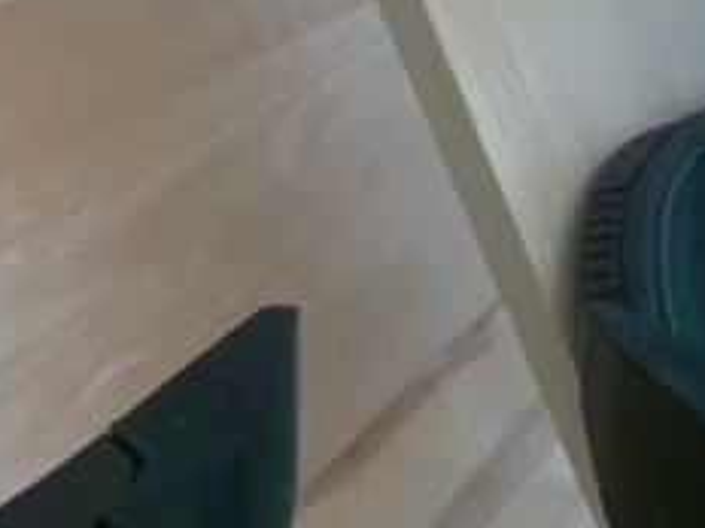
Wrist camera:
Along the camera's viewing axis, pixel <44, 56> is 12 inches out.
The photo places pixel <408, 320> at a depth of 15 inches.
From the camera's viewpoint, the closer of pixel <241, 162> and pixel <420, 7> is pixel <420, 7>.
